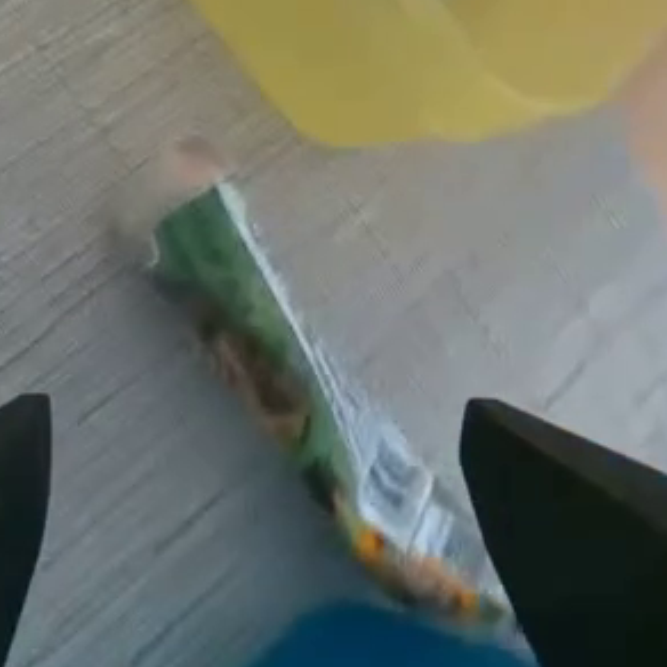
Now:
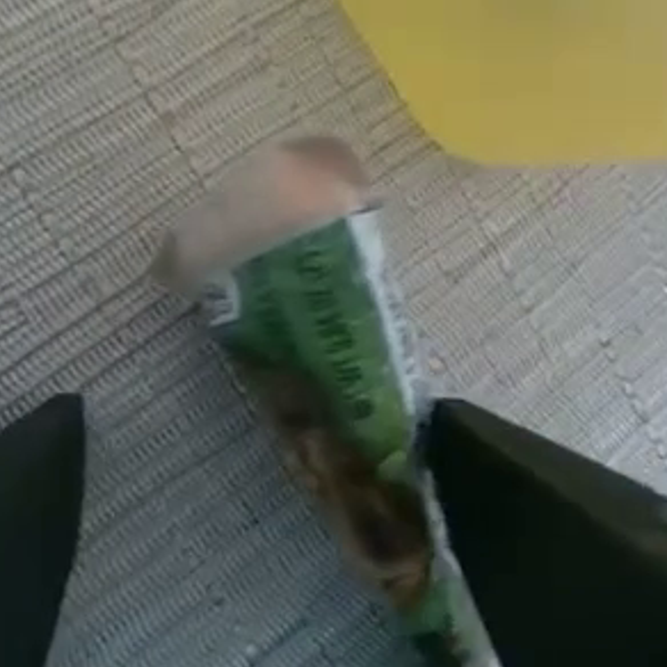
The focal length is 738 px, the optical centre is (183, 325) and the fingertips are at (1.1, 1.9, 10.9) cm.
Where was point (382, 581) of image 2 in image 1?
[275, 428]
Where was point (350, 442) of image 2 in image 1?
[245, 329]
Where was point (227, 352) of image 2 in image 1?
[155, 284]
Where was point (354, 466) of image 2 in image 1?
[245, 350]
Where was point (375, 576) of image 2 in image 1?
[270, 426]
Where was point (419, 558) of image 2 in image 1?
[302, 411]
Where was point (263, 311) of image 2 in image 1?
[174, 254]
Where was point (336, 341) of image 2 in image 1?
[220, 265]
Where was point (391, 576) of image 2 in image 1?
[281, 424]
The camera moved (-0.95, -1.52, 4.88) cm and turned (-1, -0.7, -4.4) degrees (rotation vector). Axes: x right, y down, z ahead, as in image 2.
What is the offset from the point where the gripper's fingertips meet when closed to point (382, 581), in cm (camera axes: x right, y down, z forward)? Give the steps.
Match in image 1: (275, 428)
Lens distortion: small
Corrected for the turn = (275, 428) rotated by (1, 0.7, 4.4) degrees = (276, 422)
Parallax in y = 422 - 581 = -159 px
Pixels from centre = 422 - 325 = 97 px
Depth = (focal length * move down - pixels from centre * move ahead) / parallax = (738 * (-1.52) - 97 * 4.88) / (-159) = (-1121.76 - 473.36) / (-159) = -1595.12 / (-159) = 10.0 cm
Right of the camera = (x - centre x) * depth / focal length = (382 - 183) * 10.0 / 738 = 2.7 cm
Down from the camera = (y - centre y) * depth / focal length = (581 - 325) * 10.0 / 738 = 3.5 cm
From the fingertips = (right, down, depth) - fingertips = (2.7, 3.5, 10.0) - (1.1, 1.9, 10.9) = (1.6, 1.6, -0.9) cm
Would the fingertips close on that exact spot? maybe
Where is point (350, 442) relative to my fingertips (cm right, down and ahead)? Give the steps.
Match in image 1: (245, 329)
Lens distortion: small
Corrected for the turn = (245, 329) rotated by (1, 0.7, 4.4) degrees = (254, 321)
Parallax in y = 321 - 442 = -121 px
Pixels from centre = 321 - 325 = -4 px
Depth = (focal length * move down - pixels from centre * move ahead) / parallax = (738 * (-1.52) - (-4) * 4.88) / (-121) = (-1121.76 - (-19.52)) / (-121) = -1102.24 / (-121) = 9.1 cm
Right of the camera = (x - centre x) * depth / focal length = (350 - 183) * 9.1 / 738 = 2.1 cm
Down from the camera = (y - centre y) * depth / focal length = (442 - 325) * 9.1 / 738 = 1.4 cm
From the fingertips = (right, down, depth) - fingertips = (2.1, 1.4, 9.1) - (1.1, 1.9, 10.9) = (1.0, -0.5, -1.8) cm
Would the fingertips close on that exact spot? maybe
